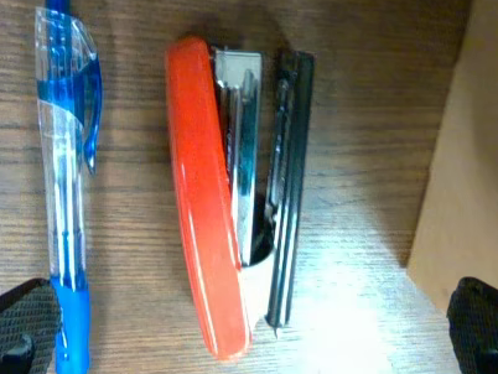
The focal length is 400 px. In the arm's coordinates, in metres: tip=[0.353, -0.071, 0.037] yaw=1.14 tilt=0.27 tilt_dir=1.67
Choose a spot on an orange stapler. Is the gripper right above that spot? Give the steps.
Orange stapler: at (214, 229)
Going straight down, the gripper lands at: (235, 239)
Error right in the image ≈ -0.006 m
Error up in the image ≈ 0.004 m
Image right, in the arm's axes = (cos(yaw), sin(yaw)) = (cos(1.14), sin(1.14)) = (0.418, 0.909)
Image up, in the arm's axes = (-sin(yaw), cos(yaw)) = (-0.909, 0.418)
Move = error right × image right + error up × image up = -0.006 × (0.418, 0.909) + 0.004 × (-0.909, 0.418) = (-0.006, -0.004) m
Goal = tip + move = (0.353, -0.071) + (-0.006, -0.004) = (0.347, -0.075) m
Distance to move = √((-0.006)² + (-0.004)²) = 0.007 m
Lined up (within 0.02 m)? 0.007 < 0.02, so yes
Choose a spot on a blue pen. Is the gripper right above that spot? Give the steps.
Blue pen: at (65, 217)
Going straight down, the gripper lands at: (235, 239)
Error right in the image ≈ -0.049 m
Error up in the image ≈ 0.006 m
Image right, in the arm's axes = (cos(yaw), sin(yaw)) = (cos(1.14), sin(1.14)) = (0.418, 0.909)
Image up, in the arm's axes = (-sin(yaw), cos(yaw)) = (-0.909, 0.418)
Move = error right × image right + error up × image up = -0.049 × (0.418, 0.909) + 0.006 × (-0.909, 0.418) = (-0.026, -0.042) m
Goal = tip + move = (0.353, -0.071) + (-0.026, -0.042) = (0.327, -0.113) m
Distance to move = √((-0.026)² + (-0.042)²) = 0.049 m
Lined up (within 0.02 m)? 0.049 ≥ 0.02, so no
